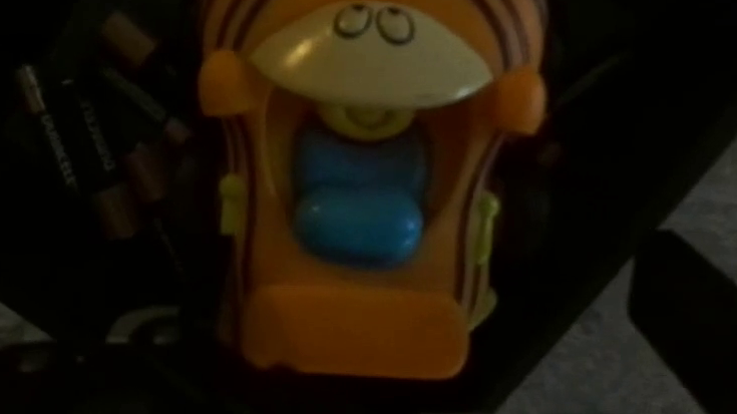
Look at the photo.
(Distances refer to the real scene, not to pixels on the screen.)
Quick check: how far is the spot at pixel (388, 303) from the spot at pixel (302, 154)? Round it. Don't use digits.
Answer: four centimetres
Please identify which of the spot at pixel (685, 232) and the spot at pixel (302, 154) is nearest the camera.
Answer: the spot at pixel (302, 154)
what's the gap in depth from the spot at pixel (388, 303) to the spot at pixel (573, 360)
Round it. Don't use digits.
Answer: nine centimetres
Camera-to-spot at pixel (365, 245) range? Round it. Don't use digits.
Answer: sixteen centimetres
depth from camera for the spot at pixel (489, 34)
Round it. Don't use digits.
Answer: fifteen centimetres
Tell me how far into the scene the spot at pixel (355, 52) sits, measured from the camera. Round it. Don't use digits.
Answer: fifteen centimetres
